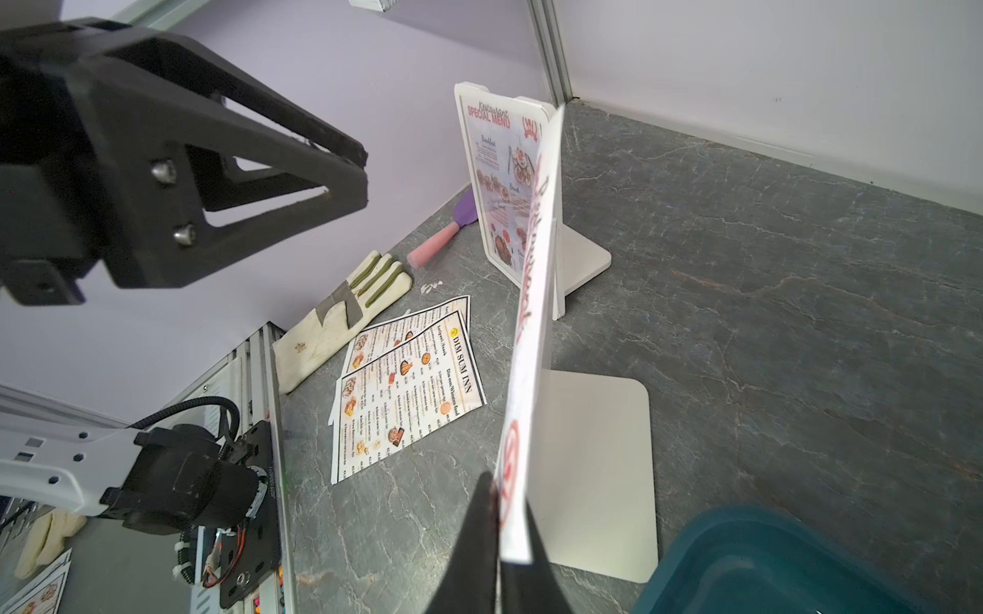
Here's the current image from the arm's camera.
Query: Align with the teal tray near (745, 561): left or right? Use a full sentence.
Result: The teal tray near (745, 561) is positioned to the gripper's right.
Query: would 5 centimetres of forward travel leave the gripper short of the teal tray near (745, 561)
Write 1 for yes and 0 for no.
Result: 1
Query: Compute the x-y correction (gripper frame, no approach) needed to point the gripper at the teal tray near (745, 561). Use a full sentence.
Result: In the tool frame, pointing the fingers straight at the teal tray near (745, 561) calls for a shift of 17.2 centimetres to the right and 17.0 centimetres down.
